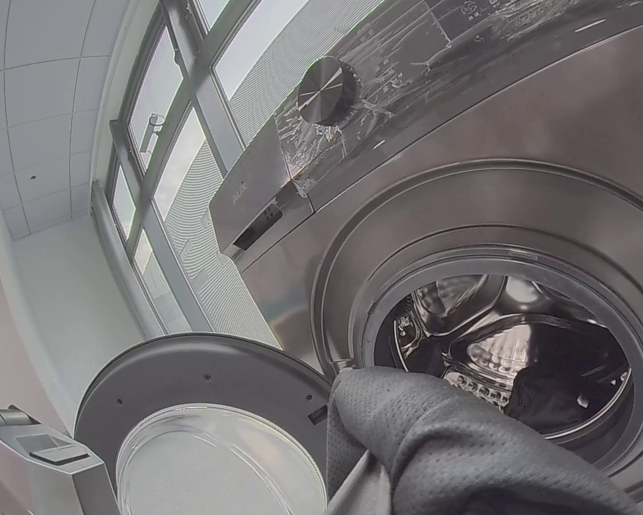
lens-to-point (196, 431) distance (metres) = 0.330
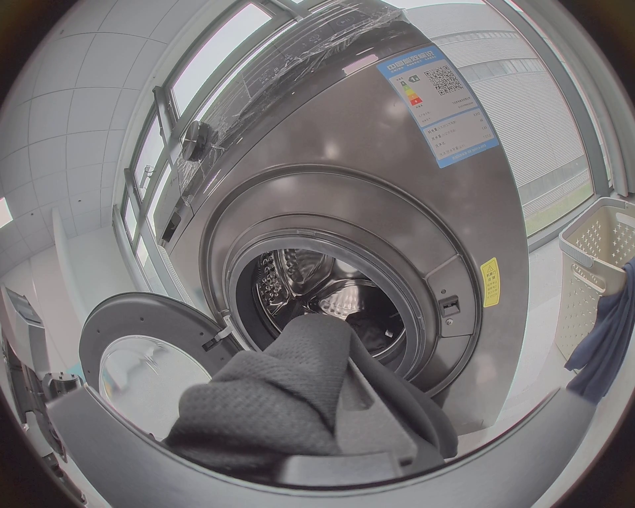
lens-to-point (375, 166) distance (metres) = 0.135
